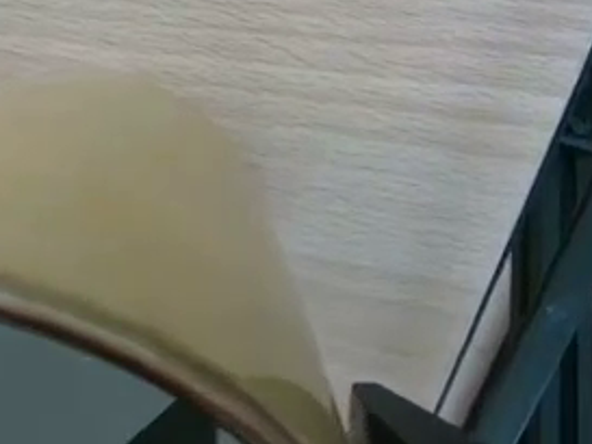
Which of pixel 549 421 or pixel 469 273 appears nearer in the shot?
pixel 469 273

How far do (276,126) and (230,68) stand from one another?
0.057ft

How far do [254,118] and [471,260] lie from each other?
0.220 feet

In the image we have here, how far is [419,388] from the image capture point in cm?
20.2

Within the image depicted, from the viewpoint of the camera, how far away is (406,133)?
172 mm

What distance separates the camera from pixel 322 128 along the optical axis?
0.170 metres

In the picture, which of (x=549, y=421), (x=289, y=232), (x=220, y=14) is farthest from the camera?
(x=549, y=421)

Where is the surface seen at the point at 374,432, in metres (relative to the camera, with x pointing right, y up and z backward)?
(0.010, -0.027, -0.090)

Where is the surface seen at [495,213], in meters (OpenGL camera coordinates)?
(0.049, 0.002, -0.181)

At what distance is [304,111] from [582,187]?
6.1 centimetres

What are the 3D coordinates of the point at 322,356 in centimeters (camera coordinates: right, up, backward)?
(0.7, -3.8, -19.6)

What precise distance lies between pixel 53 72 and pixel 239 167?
0.160ft

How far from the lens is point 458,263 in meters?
0.186

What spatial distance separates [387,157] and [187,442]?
0.108 m

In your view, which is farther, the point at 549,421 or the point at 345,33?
the point at 549,421

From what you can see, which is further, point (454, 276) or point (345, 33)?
point (454, 276)

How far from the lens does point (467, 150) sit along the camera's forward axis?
174 mm

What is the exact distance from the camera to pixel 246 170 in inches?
6.78

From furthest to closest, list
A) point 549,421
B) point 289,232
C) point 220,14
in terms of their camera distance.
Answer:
point 549,421
point 289,232
point 220,14

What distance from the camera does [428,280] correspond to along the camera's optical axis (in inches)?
7.39

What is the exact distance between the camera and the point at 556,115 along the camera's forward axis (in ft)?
0.565

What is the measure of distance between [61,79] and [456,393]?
0.136 meters

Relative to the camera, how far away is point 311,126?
17.0 centimetres
